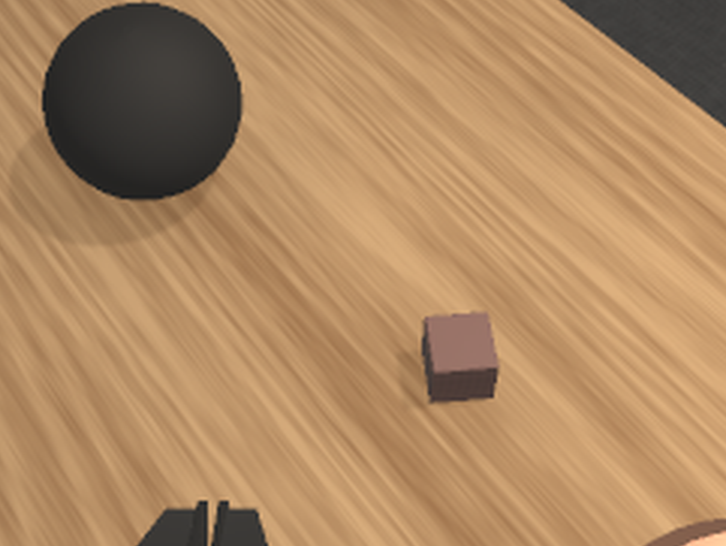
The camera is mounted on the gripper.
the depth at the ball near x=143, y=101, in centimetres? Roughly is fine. Somewhere near 35 centimetres.
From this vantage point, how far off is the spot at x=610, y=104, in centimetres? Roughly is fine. Depth: 42 centimetres.
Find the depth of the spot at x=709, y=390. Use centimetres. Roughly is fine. Around 36 centimetres.
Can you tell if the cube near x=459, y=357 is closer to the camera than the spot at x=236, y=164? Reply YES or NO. YES
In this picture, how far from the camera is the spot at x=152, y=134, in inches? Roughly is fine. About 14 inches.
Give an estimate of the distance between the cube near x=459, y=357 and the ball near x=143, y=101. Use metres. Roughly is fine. 0.12 metres or so.
